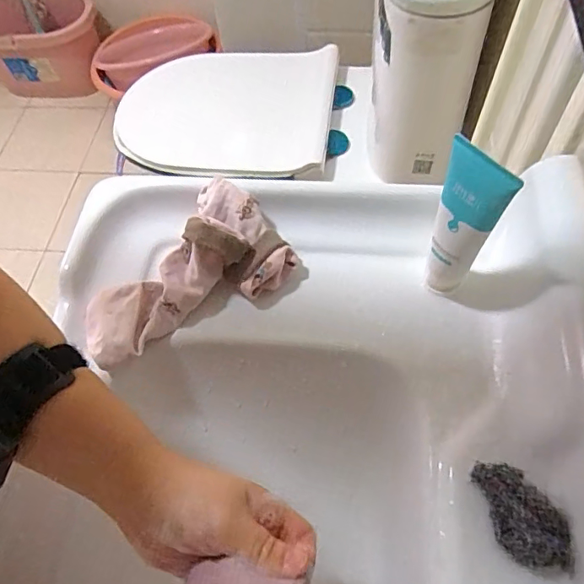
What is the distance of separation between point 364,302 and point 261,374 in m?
0.12

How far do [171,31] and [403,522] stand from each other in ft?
5.67

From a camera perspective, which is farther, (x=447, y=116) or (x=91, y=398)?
(x=447, y=116)

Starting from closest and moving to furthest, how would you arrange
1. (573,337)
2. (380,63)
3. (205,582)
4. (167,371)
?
(205,582) → (573,337) → (167,371) → (380,63)

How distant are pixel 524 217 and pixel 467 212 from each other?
12.4 cm

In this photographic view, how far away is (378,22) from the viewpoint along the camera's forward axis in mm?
741

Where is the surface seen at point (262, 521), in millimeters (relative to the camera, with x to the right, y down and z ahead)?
(-18, 140, 312)

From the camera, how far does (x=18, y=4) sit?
5.725 ft

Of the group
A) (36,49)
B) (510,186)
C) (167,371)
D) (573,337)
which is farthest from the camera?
(36,49)

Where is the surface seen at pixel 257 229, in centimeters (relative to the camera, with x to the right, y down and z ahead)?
(-3.3, -6.0, 49.8)

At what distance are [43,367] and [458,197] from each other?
1.040 ft

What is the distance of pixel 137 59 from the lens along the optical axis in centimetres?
156.4

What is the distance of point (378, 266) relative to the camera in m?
0.51

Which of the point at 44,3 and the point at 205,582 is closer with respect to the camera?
the point at 205,582

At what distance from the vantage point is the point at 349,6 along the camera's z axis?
134.1 cm

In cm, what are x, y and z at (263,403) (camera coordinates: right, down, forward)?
(-2.8, 11.3, 51.4)

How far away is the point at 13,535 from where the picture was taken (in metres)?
0.40

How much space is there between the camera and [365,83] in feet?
3.81

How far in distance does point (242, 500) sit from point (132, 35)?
71.54 inches

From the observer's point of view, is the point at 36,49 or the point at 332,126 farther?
the point at 36,49

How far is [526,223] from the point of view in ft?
1.57

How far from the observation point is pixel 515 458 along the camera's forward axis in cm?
40.9

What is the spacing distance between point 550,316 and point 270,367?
0.827 feet
